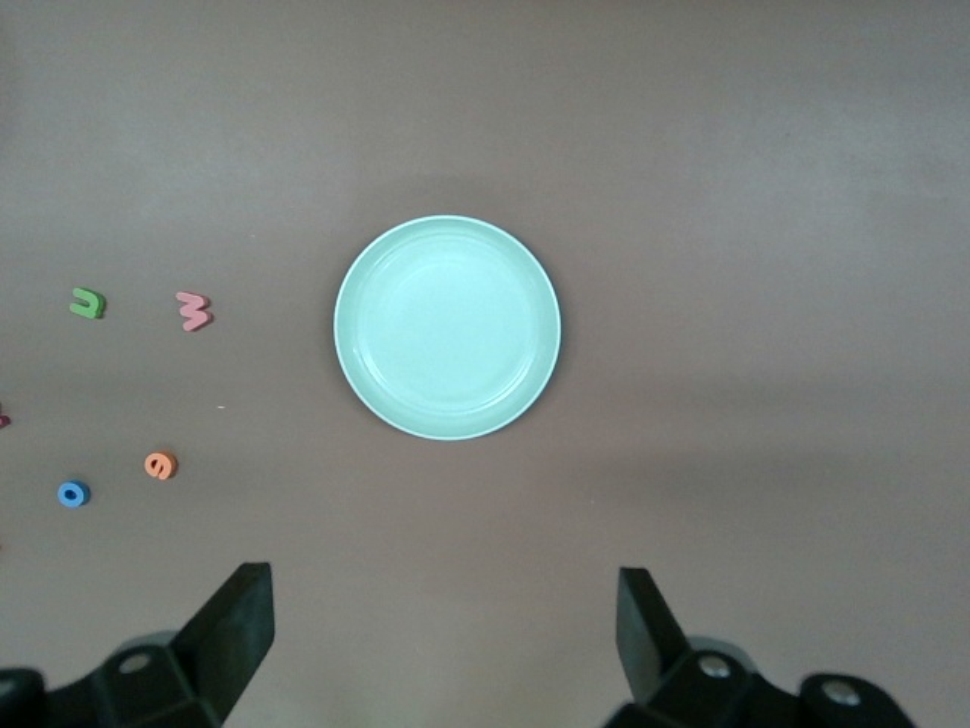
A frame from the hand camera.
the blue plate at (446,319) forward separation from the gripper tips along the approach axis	37.7 cm
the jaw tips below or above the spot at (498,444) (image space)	below
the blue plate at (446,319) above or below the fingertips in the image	above
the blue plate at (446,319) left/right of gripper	left
